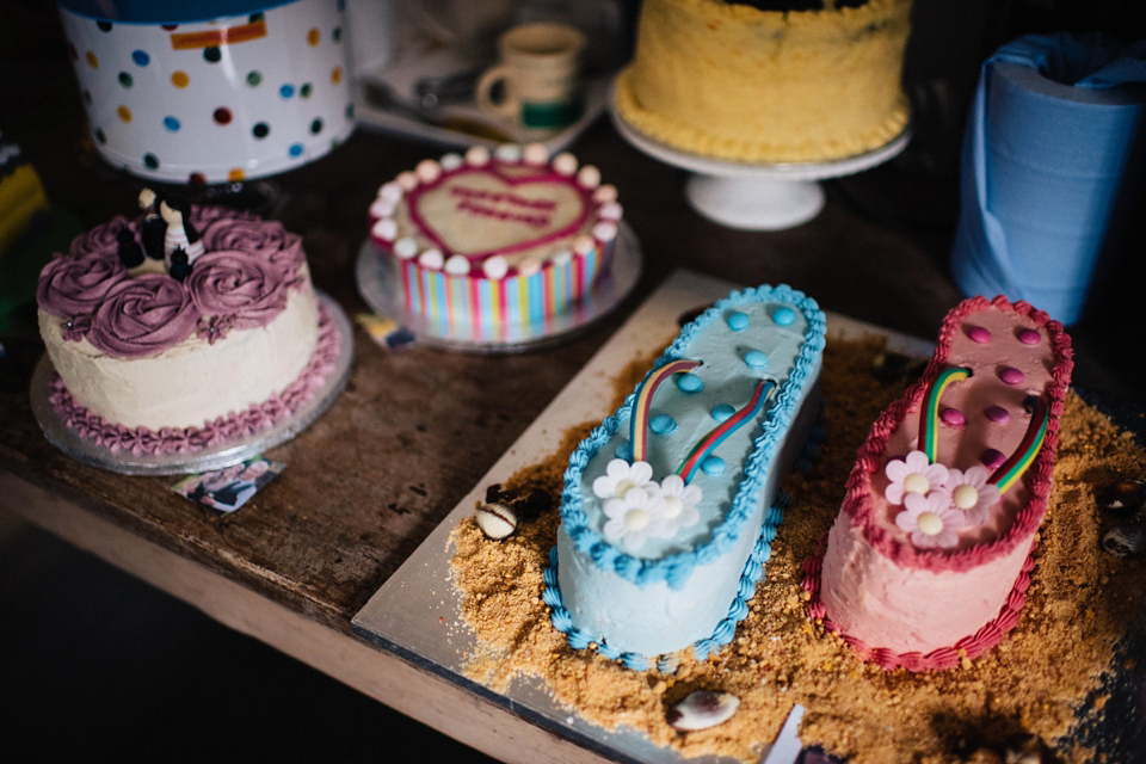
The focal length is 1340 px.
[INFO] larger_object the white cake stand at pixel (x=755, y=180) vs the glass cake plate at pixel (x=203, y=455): the white cake stand
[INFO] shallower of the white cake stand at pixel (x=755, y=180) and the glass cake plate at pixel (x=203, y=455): the glass cake plate
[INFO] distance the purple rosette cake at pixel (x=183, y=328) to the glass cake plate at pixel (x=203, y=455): 0.105 meters
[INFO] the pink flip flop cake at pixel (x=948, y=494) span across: 0.126 meters
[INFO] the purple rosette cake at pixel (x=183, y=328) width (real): 0.219 meters
